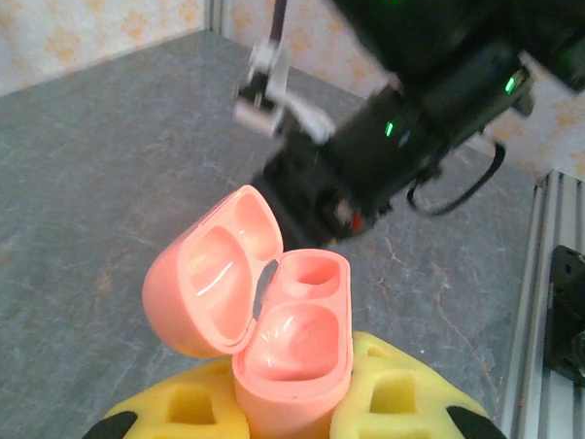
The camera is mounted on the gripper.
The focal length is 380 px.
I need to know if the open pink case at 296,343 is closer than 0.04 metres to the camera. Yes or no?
No.
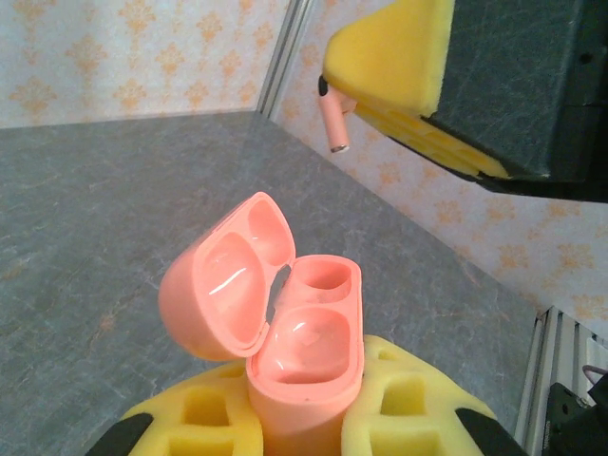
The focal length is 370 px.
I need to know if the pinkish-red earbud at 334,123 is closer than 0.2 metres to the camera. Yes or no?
Yes.
